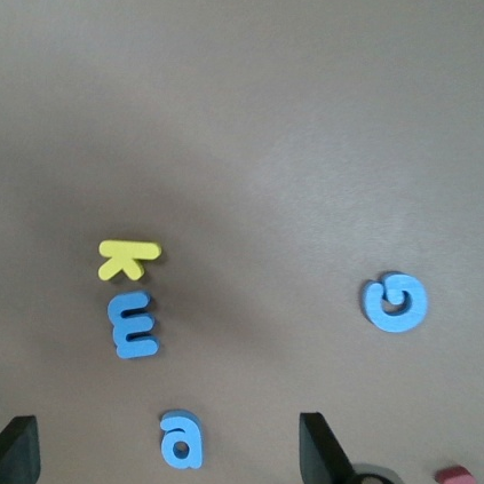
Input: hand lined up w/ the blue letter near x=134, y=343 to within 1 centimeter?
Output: No.
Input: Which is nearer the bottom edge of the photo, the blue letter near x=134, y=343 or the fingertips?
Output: The fingertips are closer to the bottom edge than the blue letter near x=134, y=343.
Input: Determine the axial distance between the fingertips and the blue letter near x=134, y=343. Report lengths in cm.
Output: Around 8.7 centimeters forward.
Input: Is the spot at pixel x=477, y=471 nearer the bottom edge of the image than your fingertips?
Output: Yes.
